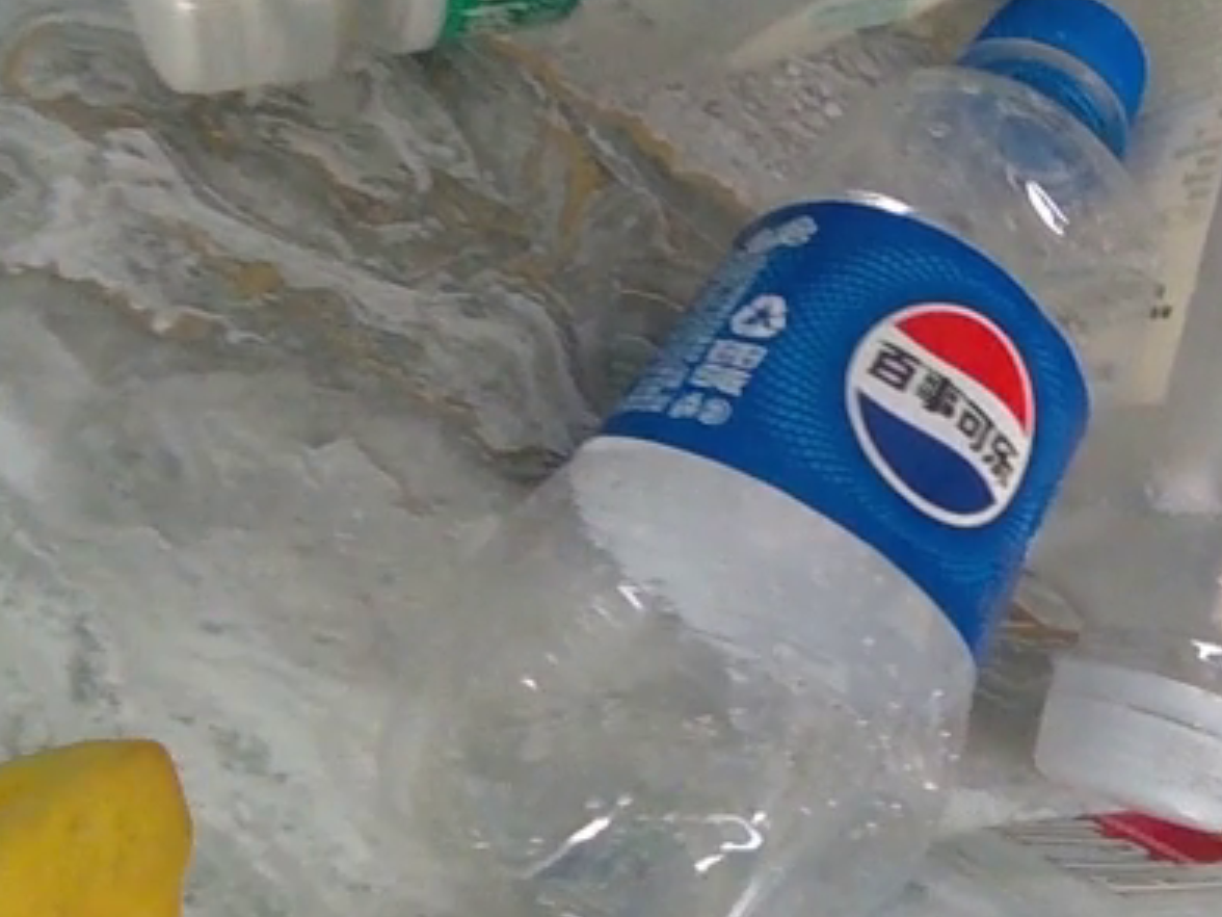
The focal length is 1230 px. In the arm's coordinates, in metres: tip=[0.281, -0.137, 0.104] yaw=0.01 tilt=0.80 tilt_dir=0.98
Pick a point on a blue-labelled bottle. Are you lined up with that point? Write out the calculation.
Blue-labelled bottle: pixel (684, 718)
Spot straight below the gripper: (622, 752)
Gap right in the picture ≈ 0.006 m
Gap up in the picture ≈ 0.003 m
Picture right, in the arm's axes = (cos(yaw), sin(yaw)) = (cos(0.01), sin(0.01)) = (1.000, 0.010)
Picture up, in the arm's axes = (-sin(yaw), cos(yaw)) = (-0.010, 1.000)
Move = gap right · picture right + gap up · picture up = 0.006 · (1.000, 0.010) + 0.003 · (-0.010, 1.000) = (0.006, 0.003) m
Goal = tip + move = (0.281, -0.137) + (0.006, 0.003) = (0.287, -0.134) m
Distance to move = √(0.006² + 0.003²) = 0.007 m
Lined up (within 0.02 m)? 0.007 < 0.02, so yes
